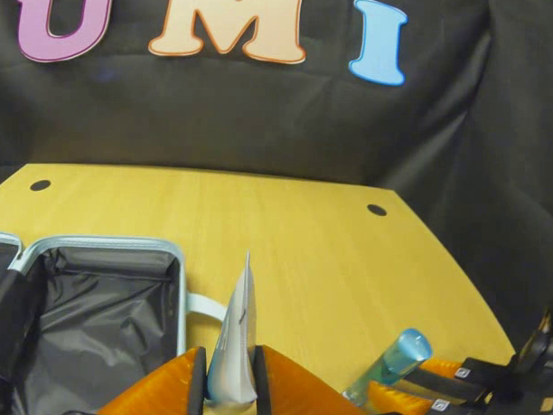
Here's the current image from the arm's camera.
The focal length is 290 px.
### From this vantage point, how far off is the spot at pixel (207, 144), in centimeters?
Approx. 67.1 centimeters

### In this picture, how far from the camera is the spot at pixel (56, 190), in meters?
Approx. 0.529 meters

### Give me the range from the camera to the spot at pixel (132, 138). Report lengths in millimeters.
Approx. 622 millimeters

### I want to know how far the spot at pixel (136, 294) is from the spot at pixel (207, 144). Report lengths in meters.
Approx. 0.456 meters

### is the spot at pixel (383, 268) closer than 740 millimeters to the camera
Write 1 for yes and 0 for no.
1

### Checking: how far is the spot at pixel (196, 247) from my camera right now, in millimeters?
Approx. 467 millimeters

